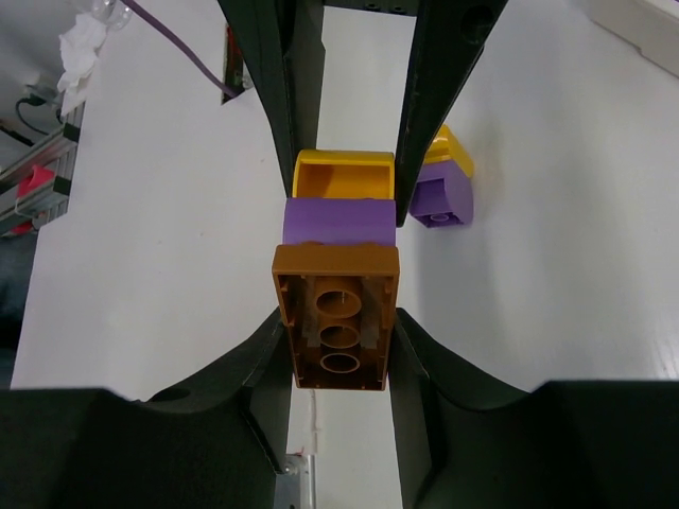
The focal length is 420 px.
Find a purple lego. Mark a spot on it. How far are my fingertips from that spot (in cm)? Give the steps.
Where the fingertips would meet: pixel (339, 320), depth: about 14.9 cm
Purple lego: pixel (335, 222), depth: about 11.8 cm
Ahead = object depth - fingertip depth = 11.8 - 14.9 = -3.1 cm
Right of the fingertips: about 0.0 cm
Down from the fingertips: about -3.2 cm
Distance = sqrt(ahead^2 + right^2 + down^2) = sqrt((-3.1)^2 + 0.0^2 + (-3.2)^2) = 4.5 cm
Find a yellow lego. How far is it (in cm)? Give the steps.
Position in the image: (326, 174)
Edges: (295, 173), (394, 176)
Size in the image = sqrt((394 - 295)^2 + (176 - 173)^2) = 99 px
True size: about 3.2 cm
Depth = focal length * true size / size in the image = 420 * 3.2 / 99 = 13.6 cm
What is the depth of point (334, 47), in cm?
45.1
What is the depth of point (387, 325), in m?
0.120
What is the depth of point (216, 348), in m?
0.432
